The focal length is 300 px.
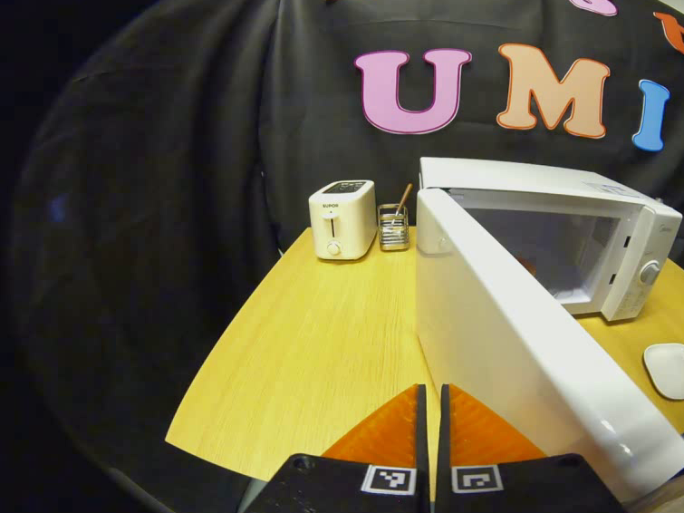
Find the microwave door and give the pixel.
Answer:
(525,358)

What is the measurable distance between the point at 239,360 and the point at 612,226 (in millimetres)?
608

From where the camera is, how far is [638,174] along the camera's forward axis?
480 millimetres

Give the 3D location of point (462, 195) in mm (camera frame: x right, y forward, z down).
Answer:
(138, 313, -84)

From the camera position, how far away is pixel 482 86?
1.879 ft

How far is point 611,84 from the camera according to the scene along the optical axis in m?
0.39

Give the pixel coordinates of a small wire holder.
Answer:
(393, 227)

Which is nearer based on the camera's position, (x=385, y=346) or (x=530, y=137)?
(x=385, y=346)

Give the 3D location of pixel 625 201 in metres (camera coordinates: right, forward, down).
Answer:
(0.373, 0.244, -0.094)

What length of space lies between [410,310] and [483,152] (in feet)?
1.76

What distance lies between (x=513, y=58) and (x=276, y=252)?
3.128ft

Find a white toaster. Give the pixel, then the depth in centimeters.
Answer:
(343, 218), 61.0 centimeters

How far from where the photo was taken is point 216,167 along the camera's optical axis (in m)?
0.69

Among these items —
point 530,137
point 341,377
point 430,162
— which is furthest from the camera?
point 530,137

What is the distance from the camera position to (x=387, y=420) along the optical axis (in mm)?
101

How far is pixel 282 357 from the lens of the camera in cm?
39.1

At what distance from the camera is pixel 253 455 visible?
0.792ft

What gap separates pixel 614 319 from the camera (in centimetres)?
31.8

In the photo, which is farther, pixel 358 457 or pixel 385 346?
pixel 385 346

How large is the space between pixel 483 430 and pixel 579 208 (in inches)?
13.68
